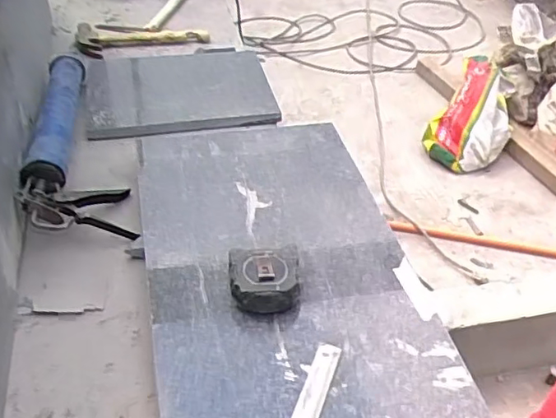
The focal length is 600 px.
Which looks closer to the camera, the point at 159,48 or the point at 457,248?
the point at 159,48

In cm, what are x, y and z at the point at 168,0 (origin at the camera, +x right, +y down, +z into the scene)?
(-29.0, -55.0, 157.0)

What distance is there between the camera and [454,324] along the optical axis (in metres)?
1.26

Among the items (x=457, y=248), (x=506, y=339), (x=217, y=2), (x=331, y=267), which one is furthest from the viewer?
(x=457, y=248)

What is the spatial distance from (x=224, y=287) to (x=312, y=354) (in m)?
0.14

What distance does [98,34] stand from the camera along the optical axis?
1310 mm

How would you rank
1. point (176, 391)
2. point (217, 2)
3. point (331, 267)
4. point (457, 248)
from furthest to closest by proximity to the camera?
point (457, 248)
point (217, 2)
point (331, 267)
point (176, 391)

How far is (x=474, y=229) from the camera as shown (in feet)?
5.84

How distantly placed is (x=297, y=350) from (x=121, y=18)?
3.545ft

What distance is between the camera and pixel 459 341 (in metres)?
1.25

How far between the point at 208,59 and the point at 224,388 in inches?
32.14

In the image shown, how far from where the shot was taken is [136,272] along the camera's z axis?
2.583 feet

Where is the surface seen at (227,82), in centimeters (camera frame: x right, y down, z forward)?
(-9.6, -24.0, 113.0)

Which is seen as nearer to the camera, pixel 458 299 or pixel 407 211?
pixel 458 299

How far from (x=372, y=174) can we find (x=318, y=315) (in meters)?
1.35

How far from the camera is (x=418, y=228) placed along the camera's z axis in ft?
5.83

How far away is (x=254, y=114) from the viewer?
1.08 metres

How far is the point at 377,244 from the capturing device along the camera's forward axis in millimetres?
789

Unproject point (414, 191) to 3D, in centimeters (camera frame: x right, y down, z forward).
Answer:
(44.1, -5.7, 192.9)

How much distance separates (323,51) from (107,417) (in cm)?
240.7

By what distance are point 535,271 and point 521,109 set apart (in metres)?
0.81

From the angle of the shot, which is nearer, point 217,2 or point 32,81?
point 32,81

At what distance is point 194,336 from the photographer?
66.8 cm
